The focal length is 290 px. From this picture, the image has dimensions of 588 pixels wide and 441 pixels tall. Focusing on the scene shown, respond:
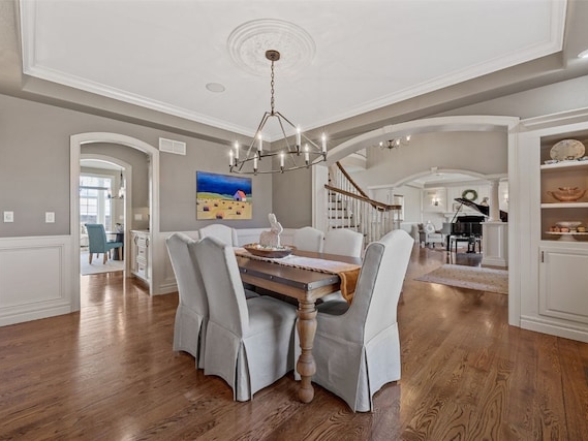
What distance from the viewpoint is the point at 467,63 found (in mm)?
2809

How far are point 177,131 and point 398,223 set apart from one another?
492 cm

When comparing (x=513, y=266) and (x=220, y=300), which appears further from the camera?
(x=513, y=266)

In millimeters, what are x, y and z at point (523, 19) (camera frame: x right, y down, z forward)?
(1734, -1522, 2180)

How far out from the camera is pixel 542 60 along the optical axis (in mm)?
2599

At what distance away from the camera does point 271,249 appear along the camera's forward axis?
2.61 m

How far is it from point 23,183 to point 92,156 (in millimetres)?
2168

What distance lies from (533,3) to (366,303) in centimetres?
240

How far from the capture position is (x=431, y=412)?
5.60 feet

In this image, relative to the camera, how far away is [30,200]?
10.8ft

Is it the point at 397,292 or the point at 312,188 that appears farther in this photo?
the point at 312,188

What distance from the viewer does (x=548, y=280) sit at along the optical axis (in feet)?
9.23

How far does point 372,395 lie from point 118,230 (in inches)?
309

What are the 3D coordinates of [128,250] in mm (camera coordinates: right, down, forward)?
(-3133, 569, 5509)

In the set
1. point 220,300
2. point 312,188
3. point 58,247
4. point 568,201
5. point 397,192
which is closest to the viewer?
point 220,300

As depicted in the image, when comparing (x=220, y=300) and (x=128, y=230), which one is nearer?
(x=220, y=300)

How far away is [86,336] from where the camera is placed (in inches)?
110

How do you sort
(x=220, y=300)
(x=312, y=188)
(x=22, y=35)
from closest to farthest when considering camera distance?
(x=220, y=300) → (x=22, y=35) → (x=312, y=188)

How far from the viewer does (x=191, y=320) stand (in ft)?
7.61

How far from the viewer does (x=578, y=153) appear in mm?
2774

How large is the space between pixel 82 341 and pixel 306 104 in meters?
3.59

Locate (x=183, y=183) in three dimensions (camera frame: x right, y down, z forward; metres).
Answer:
(-1.73, -0.58, 4.55)

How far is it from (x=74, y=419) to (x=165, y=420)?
1.70 feet
